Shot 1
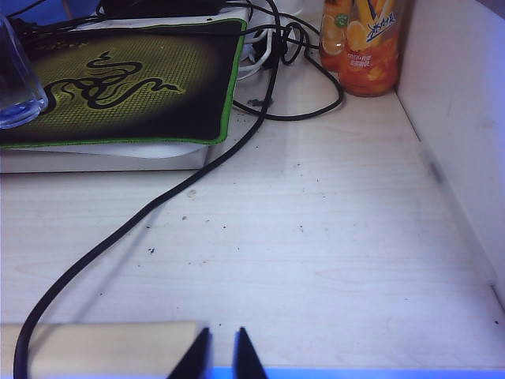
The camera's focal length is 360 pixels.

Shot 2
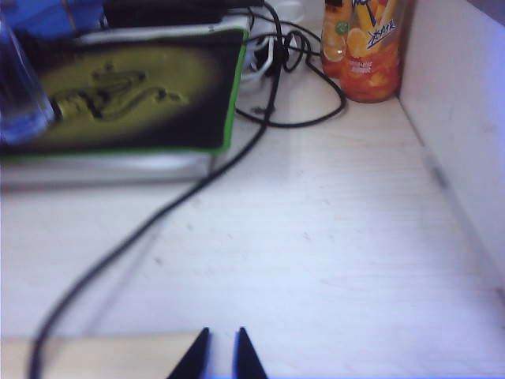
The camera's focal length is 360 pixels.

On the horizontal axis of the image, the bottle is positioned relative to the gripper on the right.
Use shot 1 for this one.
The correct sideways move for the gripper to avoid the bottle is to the left.
